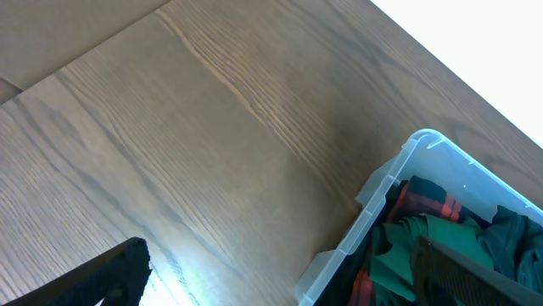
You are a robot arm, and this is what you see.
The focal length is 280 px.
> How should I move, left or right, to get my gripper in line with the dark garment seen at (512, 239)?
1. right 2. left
1
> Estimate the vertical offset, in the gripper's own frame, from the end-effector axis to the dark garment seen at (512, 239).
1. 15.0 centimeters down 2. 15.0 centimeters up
1
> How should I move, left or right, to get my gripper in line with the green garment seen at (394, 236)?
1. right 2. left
1
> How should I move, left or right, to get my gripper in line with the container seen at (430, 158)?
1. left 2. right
2
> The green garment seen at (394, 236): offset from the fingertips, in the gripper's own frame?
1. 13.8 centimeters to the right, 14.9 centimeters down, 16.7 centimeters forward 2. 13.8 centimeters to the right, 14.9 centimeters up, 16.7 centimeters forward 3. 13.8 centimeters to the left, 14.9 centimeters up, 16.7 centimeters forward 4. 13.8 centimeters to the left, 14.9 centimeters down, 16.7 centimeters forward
1
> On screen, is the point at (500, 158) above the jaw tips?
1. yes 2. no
1
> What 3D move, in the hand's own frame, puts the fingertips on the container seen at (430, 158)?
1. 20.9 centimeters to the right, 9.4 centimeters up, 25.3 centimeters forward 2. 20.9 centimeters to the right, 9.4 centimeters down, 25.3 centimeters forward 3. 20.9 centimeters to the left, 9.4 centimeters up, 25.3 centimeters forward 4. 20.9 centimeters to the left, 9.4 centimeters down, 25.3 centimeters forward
2
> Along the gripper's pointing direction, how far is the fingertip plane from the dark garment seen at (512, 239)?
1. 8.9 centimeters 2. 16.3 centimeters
2
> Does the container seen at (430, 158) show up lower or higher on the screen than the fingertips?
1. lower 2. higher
2
